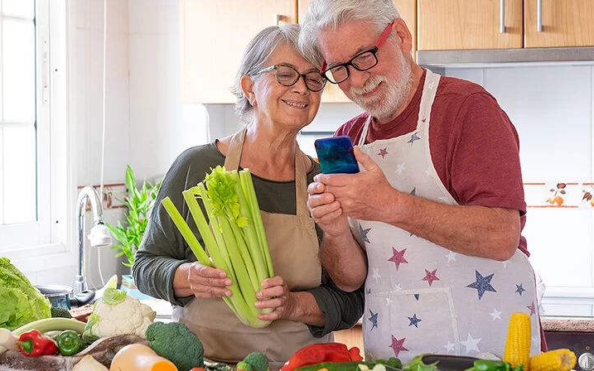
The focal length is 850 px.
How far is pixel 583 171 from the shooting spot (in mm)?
3540

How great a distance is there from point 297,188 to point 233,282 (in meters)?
0.36

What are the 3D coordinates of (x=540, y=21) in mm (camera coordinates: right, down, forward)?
(928, -626, 3218)

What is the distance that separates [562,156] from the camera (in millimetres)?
3564

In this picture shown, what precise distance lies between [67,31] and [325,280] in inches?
76.1

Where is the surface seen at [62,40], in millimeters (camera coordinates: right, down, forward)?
(-980, -608, 3546)

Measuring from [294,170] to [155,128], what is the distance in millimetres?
1909

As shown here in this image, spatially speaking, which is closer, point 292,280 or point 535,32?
point 292,280

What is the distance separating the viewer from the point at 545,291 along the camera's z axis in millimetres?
3379

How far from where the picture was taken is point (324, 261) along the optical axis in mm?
2047

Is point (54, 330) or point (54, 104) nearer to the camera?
point (54, 330)

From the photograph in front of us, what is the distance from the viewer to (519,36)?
326 centimetres

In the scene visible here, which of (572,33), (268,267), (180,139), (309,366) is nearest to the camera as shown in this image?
(309,366)

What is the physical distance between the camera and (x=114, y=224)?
3.91 m

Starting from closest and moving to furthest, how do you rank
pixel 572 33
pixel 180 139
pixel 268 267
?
pixel 268 267 < pixel 572 33 < pixel 180 139

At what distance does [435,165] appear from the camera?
6.25 feet

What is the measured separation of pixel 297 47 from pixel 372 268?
0.57 m

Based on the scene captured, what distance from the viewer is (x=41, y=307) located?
2.02m

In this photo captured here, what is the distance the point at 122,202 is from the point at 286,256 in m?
1.95

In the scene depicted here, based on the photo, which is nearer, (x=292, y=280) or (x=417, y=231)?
(x=417, y=231)

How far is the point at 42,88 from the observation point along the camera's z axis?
3.54 metres

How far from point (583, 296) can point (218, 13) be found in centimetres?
192

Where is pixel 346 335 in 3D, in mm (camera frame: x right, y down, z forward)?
(188, 568, 3190)
